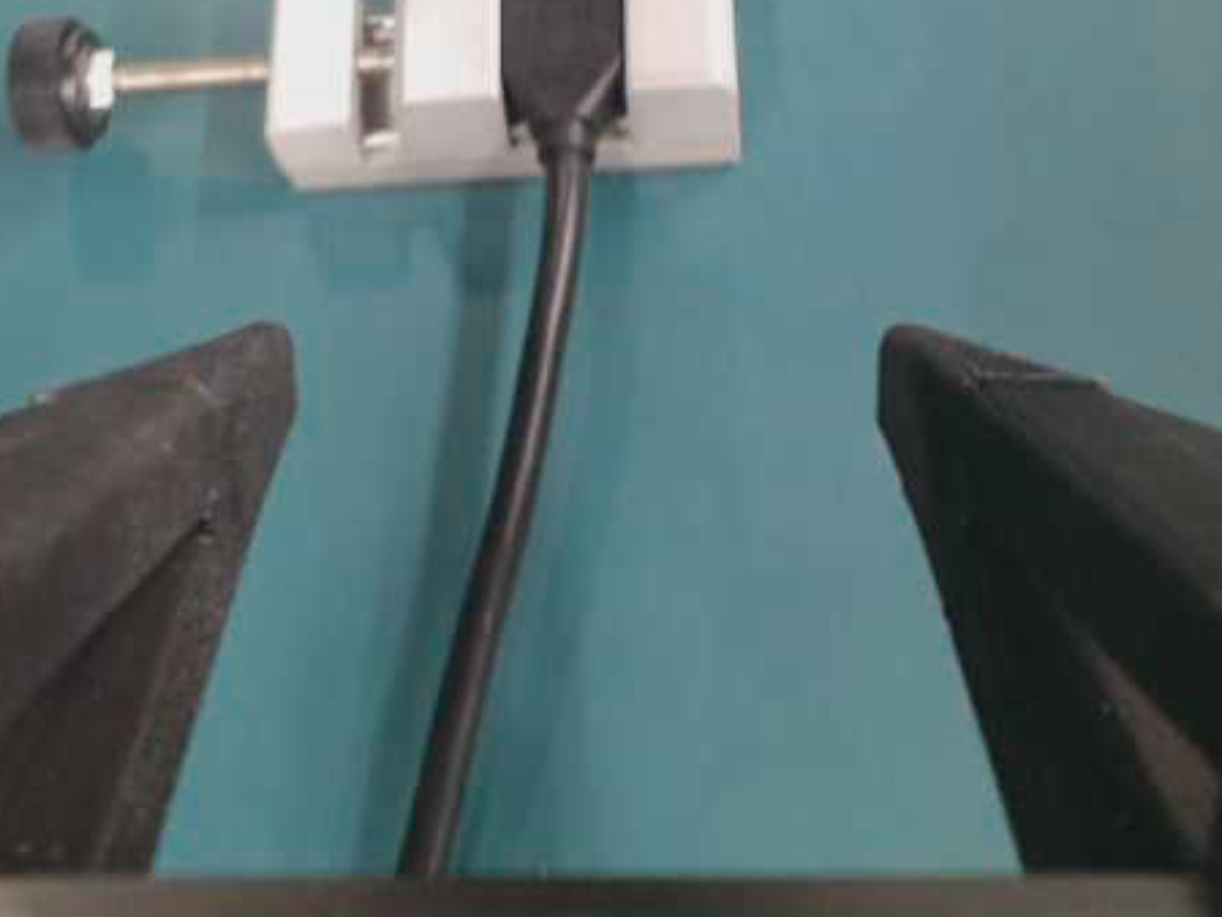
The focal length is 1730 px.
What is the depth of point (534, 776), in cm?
22.1
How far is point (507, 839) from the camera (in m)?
0.22
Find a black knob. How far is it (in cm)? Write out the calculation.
Pixel: (53, 112)
Endpoints: (59, 20), (59, 145)
Size in pixels = 145 - 20 = 125 px
Actual size ≈ 1.8 cm
Distance = focal length * actual size / size in pixels = 1730 * 1.8 / 125 = 24.9 cm
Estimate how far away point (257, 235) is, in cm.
26.2
